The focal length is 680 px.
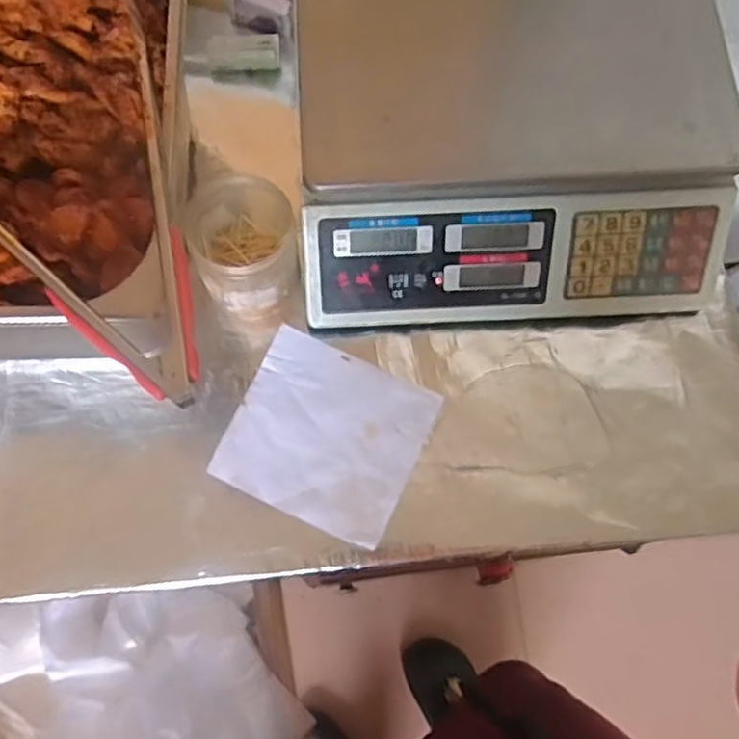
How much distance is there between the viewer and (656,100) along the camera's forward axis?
21.23 inches

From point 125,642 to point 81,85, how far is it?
0.485 m

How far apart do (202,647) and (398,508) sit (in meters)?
0.219

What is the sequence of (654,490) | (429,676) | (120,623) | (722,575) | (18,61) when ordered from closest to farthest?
(18,61) < (654,490) < (120,623) < (722,575) < (429,676)

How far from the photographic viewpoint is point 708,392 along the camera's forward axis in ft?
1.863

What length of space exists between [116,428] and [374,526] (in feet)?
0.743

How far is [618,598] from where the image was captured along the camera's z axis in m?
1.140

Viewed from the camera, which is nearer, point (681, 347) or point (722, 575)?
point (681, 347)

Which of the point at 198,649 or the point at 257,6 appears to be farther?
the point at 257,6

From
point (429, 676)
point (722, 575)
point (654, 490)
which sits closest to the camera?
point (654, 490)

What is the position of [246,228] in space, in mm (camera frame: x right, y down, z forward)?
(-106, -120, 583)

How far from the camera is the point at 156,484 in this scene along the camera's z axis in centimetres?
53.8

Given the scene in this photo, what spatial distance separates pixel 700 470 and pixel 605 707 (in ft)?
2.568

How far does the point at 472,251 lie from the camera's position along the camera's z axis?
21.58 inches

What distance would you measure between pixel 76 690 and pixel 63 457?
23.5cm

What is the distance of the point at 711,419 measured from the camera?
0.560 meters

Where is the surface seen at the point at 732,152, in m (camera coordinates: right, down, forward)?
(0.266, -0.159, 0.527)

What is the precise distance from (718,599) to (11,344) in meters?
1.040

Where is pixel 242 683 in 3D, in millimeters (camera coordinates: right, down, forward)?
(-107, 263, 555)

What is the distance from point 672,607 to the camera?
1.095m

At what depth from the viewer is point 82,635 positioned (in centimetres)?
61.9

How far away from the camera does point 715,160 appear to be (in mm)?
524

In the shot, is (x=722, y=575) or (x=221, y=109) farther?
(x=722, y=575)
